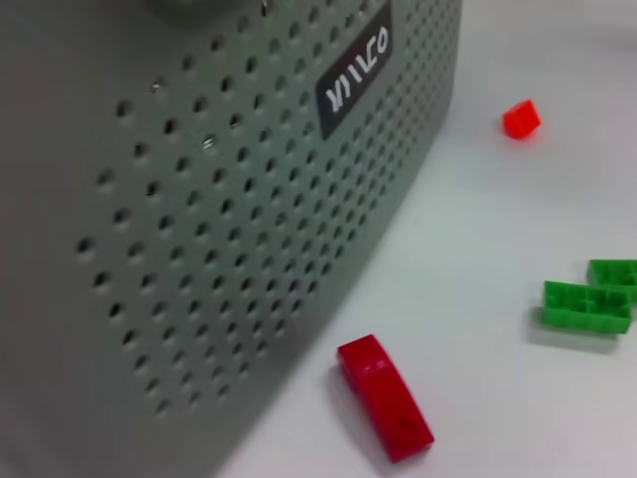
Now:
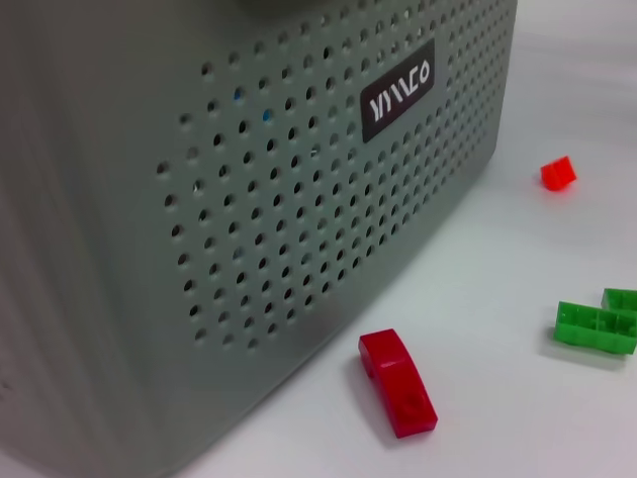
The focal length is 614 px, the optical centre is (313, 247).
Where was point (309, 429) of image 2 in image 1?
[295, 465]
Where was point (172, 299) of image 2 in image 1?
[120, 385]
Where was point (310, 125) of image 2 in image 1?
[262, 139]
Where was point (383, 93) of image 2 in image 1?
[340, 78]
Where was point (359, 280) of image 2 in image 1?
[330, 285]
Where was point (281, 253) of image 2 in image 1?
[243, 289]
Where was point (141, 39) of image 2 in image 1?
[26, 96]
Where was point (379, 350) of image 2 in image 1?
[360, 362]
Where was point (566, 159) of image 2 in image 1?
[529, 103]
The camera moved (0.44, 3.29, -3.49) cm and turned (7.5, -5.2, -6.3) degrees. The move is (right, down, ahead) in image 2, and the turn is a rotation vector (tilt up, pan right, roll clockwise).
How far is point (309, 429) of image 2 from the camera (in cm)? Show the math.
Same point in image 1: (295, 465)
Lens distortion: small
With the camera's turn undone = (295, 465) rotated by (-7.5, 5.2, 6.3) degrees = (322, 560)
Disparity in y = 560 - 429 = 131 px
Pixels from centre = 560 - 247 = 313 px
Depth = (focal length * move down - pixels from centre * move ahead) / disparity = (614 * 3.29 - 313 * (-3.49)) / 131 = (2020.06 - (-1092.37)) / 131 = 3112.43 / 131 = 23.8 cm
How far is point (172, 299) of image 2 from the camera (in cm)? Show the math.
Same point in image 1: (120, 385)
Lens distortion: small
With the camera's turn undone = (120, 385) rotated by (-7.5, 5.2, 6.3) degrees = (155, 448)
Disparity in y = 448 - 299 = 149 px
Pixels from centre = 448 - 247 = 201 px
Depth = (focal length * move down - pixels from centre * move ahead) / disparity = (614 * 3.29 - 201 * (-3.49)) / 149 = (2020.06 - (-701.49)) / 149 = 2721.55 / 149 = 18.3 cm
